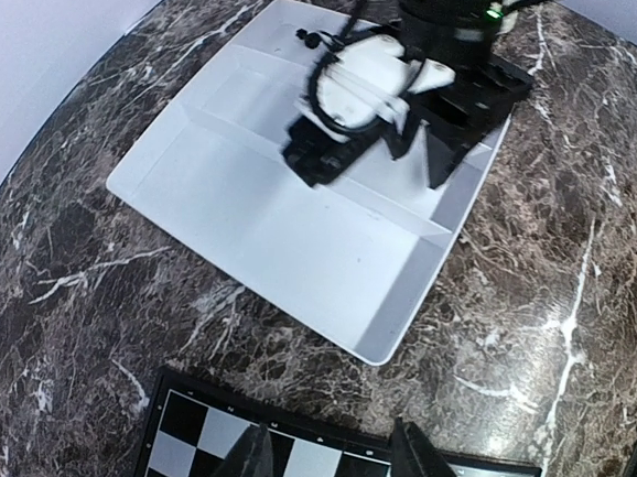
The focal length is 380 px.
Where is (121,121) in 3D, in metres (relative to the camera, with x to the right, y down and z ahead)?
(-0.211, -0.125, 0.356)

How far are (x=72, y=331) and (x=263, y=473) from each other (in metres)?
0.29

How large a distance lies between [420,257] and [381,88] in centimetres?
13.7

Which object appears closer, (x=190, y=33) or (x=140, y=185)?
(x=140, y=185)

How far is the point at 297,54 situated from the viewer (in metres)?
0.35

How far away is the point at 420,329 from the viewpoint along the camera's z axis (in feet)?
0.84

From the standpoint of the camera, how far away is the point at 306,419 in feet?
0.80

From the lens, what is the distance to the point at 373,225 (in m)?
0.28

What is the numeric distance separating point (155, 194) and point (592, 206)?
1.272 ft

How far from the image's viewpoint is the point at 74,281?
297 millimetres

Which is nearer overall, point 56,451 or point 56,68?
point 56,451

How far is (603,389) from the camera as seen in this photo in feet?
0.72

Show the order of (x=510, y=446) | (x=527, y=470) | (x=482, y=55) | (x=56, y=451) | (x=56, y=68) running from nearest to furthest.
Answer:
(x=482, y=55) < (x=527, y=470) < (x=510, y=446) < (x=56, y=451) < (x=56, y=68)

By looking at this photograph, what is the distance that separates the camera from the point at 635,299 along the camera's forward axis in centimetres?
23.9

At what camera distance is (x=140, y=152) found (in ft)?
1.01

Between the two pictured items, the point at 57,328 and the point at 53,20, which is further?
the point at 53,20

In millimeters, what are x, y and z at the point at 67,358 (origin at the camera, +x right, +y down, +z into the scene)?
(-221, 105, 272)

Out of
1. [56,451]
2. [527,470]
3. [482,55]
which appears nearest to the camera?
[482,55]

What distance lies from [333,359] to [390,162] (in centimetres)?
16.2

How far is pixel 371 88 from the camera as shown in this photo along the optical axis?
177 mm

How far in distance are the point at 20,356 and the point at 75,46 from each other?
38.8 centimetres

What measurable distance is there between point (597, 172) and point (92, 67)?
600 millimetres

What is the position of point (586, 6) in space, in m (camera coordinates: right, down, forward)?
(0.401, -0.350, 0.392)
